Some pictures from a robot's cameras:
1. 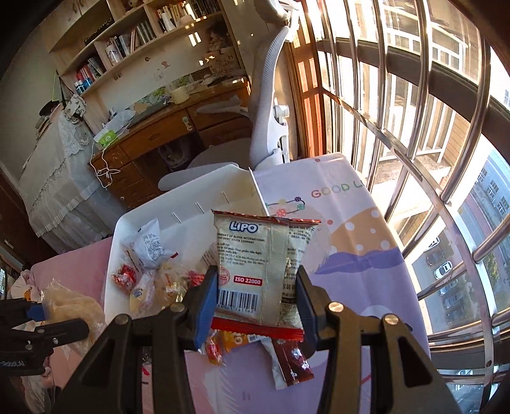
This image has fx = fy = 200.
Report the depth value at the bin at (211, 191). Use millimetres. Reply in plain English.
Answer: In camera coordinates, the bin at (211, 191) has a depth of 376 mm.
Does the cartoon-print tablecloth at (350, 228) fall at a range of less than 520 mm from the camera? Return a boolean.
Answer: True
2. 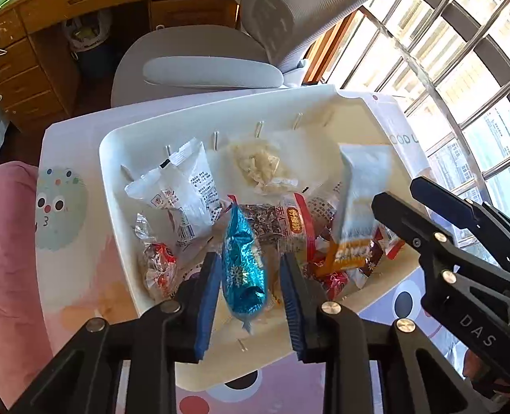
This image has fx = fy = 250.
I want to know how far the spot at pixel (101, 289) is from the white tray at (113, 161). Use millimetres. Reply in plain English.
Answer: The white tray at (113, 161) lies at a distance from the spot at pixel (101, 289) of about 144 mm.
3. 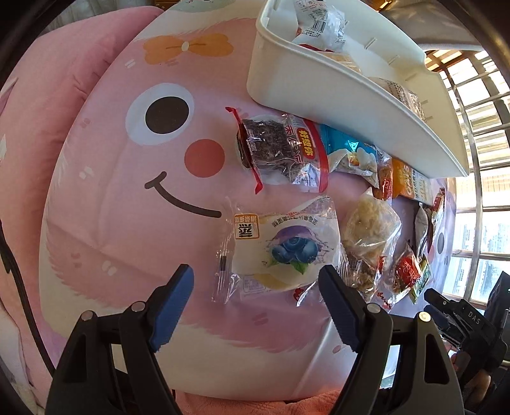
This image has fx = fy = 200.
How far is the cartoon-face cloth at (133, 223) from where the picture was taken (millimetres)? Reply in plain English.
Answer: The estimated depth of the cartoon-face cloth at (133, 223) from the camera is 142 mm.
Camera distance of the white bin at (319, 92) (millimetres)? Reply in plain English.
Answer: The scene depth at the white bin at (319, 92) is 123 mm.
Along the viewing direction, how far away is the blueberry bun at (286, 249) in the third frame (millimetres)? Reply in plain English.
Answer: The range from the camera to the blueberry bun at (286, 249) in the third frame is 125 mm.
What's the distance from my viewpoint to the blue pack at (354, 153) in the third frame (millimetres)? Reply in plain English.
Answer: The blue pack at (354, 153) in the third frame has a depth from the camera of 161 mm.
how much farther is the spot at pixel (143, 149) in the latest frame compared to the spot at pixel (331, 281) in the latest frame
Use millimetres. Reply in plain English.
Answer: The additional distance from the camera to the spot at pixel (143, 149) in the latest frame, beyond the spot at pixel (331, 281) in the latest frame, is 52 mm.
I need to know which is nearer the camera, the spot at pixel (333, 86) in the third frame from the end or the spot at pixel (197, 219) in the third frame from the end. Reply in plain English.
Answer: Of the two, the spot at pixel (333, 86) in the third frame from the end and the spot at pixel (197, 219) in the third frame from the end, the one nearest the camera is the spot at pixel (197, 219) in the third frame from the end.
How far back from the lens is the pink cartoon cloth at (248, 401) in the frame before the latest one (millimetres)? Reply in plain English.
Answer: Relative to the camera, the pink cartoon cloth at (248, 401) in the frame before the latest one sits at a depth of 227 mm.
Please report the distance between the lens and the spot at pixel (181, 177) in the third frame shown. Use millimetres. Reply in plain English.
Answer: The distance from the camera to the spot at pixel (181, 177) in the third frame shown comes out to 151 mm.
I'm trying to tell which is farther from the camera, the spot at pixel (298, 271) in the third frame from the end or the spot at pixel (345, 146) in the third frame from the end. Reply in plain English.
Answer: Of the spot at pixel (298, 271) in the third frame from the end and the spot at pixel (345, 146) in the third frame from the end, the one sitting further away is the spot at pixel (345, 146) in the third frame from the end.
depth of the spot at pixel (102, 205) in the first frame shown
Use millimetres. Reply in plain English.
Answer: Looking through the camera, the spot at pixel (102, 205) in the first frame shown is about 1160 mm away.
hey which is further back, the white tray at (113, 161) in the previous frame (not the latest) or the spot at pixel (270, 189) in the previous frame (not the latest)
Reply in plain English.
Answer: Seen from the camera, of the white tray at (113, 161) in the previous frame (not the latest) and the spot at pixel (270, 189) in the previous frame (not the latest) the further one is the spot at pixel (270, 189) in the previous frame (not the latest).
